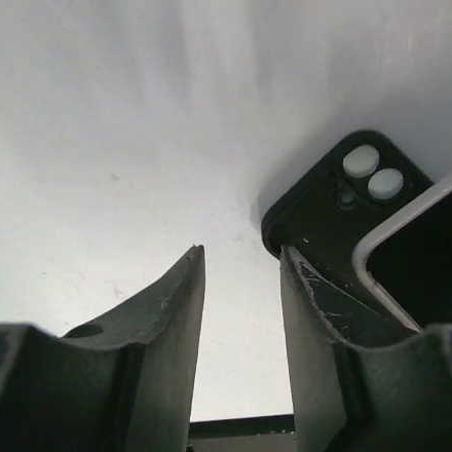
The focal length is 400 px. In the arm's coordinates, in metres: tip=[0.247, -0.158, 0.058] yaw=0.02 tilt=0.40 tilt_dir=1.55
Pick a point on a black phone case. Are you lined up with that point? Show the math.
Black phone case: pixel (326, 217)
Spot straight below the gripper: (241, 197)
Gap right in the image ≈ 0.041 m
Gap up in the image ≈ -0.008 m
Image right, in the arm's axes = (cos(yaw), sin(yaw)) = (cos(0.02), sin(0.02)) = (1.000, 0.020)
Image up, in the arm's axes = (-sin(yaw), cos(yaw)) = (-0.020, 1.000)
Move = gap right * image right + gap up * image up = 0.041 * (1.000, 0.020) + (-0.008) * (-0.020, 1.000) = (0.041, -0.007) m
Target = tip + move = (0.247, -0.158) + (0.041, -0.007) = (0.288, -0.165) m
Distance to move = sqrt(0.041^2 + (-0.007)^2) = 0.042 m
Lined up (within 0.02 m)? 0.042 >= 0.02, so no
